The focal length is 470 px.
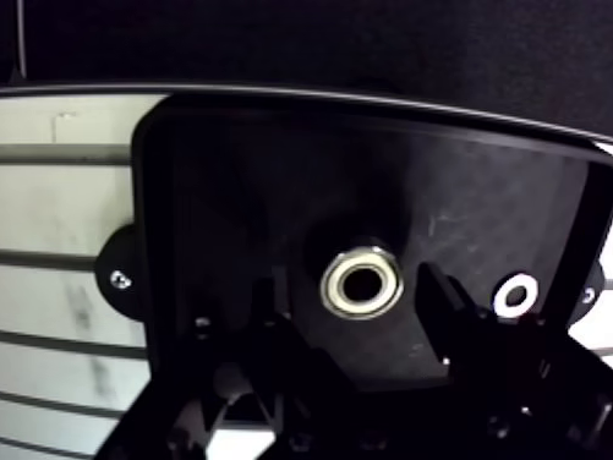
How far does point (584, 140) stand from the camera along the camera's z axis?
17.7cm

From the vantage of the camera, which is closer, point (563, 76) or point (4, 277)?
point (563, 76)

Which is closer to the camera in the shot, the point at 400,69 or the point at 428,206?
the point at 400,69

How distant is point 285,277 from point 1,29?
0.146 metres

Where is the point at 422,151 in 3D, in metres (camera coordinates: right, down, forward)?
(0.044, -0.030, 0.174)

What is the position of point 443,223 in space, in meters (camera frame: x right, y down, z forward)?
(0.056, -0.003, 0.188)

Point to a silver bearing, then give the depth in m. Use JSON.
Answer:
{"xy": [361, 281], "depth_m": 0.187}

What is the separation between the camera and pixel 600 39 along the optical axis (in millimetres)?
160

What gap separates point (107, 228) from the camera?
18.2 centimetres

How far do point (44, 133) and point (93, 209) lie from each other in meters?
0.038

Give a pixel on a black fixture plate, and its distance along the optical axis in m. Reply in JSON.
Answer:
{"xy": [246, 184], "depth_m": 0.174}

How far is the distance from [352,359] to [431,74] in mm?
131

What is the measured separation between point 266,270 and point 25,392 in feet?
0.546

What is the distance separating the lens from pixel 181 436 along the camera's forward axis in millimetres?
91

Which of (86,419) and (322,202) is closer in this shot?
(322,202)

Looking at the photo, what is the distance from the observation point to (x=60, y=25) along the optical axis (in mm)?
144

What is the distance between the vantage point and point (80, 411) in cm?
23.3

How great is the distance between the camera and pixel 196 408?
105 millimetres

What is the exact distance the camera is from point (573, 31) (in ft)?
0.516
